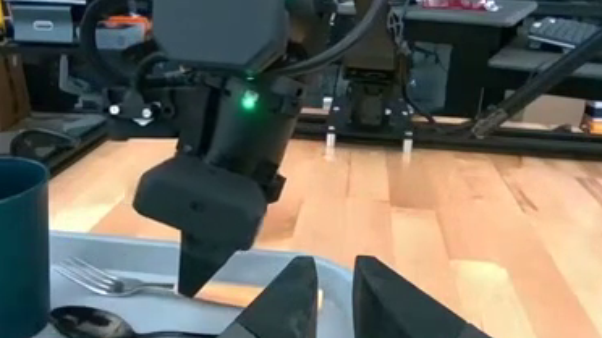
Guess how far the surface at (292, 8) is from the lens. Answer in millimeters. 244 mm.
Camera-to-surface at (428, 7) range in millimeters? 1298 mm.
which of the surface at (358, 62) and the surface at (462, 46) does the camera see from farther away The surface at (462, 46).
